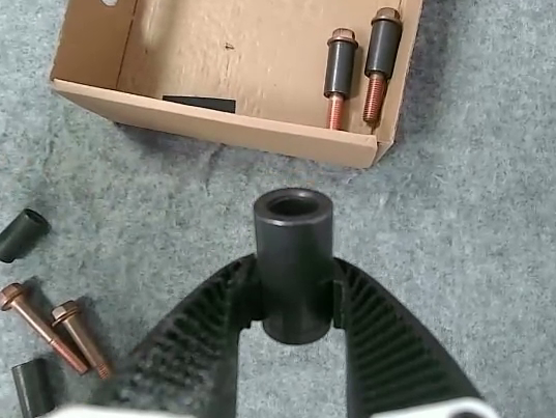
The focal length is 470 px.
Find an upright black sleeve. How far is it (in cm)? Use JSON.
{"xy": [294, 259], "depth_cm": 12.1}
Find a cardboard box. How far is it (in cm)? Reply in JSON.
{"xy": [208, 120], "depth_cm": 26.1}
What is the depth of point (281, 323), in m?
0.13
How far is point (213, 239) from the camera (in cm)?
31.6
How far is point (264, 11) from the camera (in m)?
0.33
